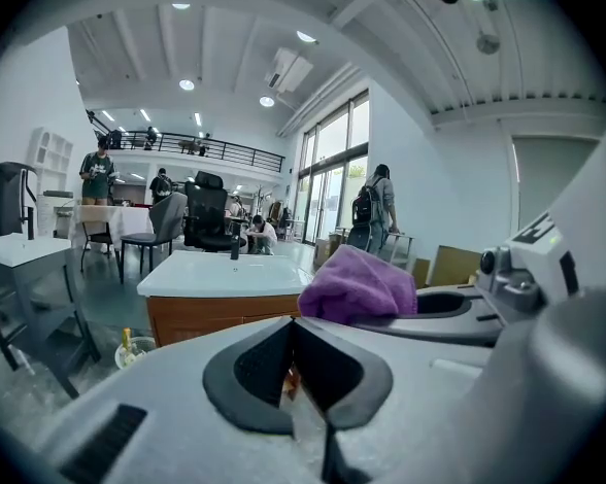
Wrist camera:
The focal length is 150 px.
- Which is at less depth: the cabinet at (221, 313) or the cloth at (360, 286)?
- The cloth
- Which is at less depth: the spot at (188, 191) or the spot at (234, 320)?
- The spot at (234, 320)
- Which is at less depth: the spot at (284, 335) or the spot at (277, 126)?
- The spot at (284, 335)
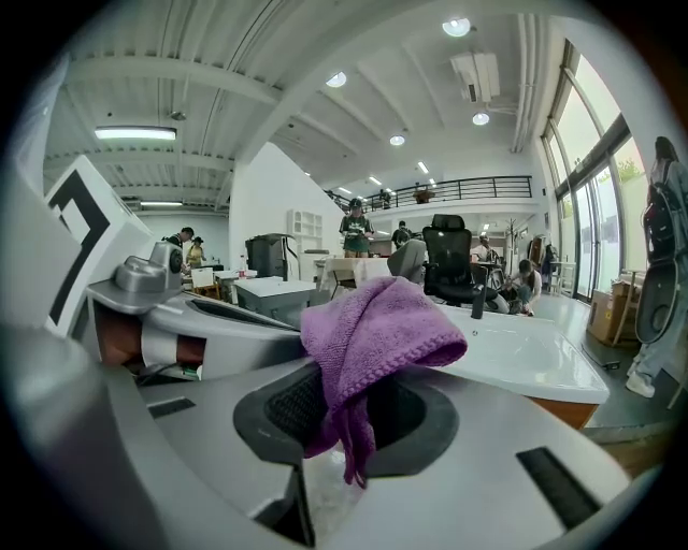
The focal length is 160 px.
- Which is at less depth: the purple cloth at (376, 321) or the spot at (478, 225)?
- The purple cloth at (376, 321)
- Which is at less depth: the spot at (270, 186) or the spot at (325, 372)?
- The spot at (325, 372)
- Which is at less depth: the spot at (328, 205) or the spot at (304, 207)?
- The spot at (304, 207)
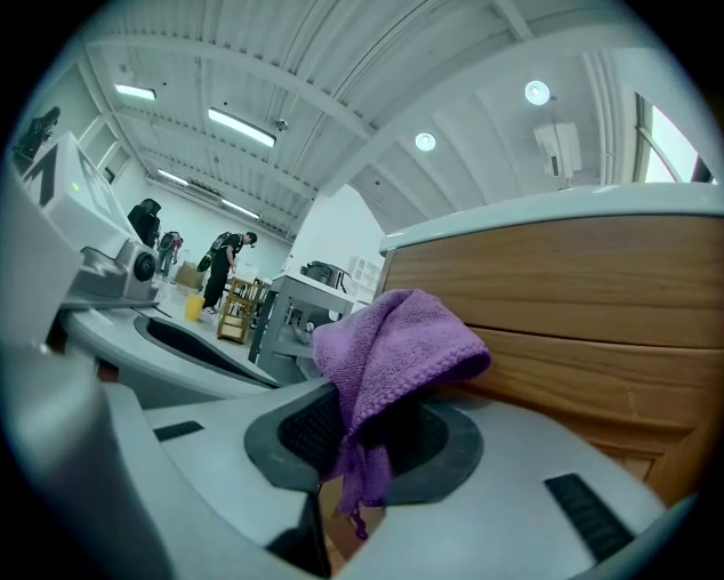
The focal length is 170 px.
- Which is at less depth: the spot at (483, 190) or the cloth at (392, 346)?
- The cloth at (392, 346)
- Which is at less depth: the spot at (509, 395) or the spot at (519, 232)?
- The spot at (509, 395)
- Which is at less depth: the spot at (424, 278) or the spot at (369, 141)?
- The spot at (424, 278)
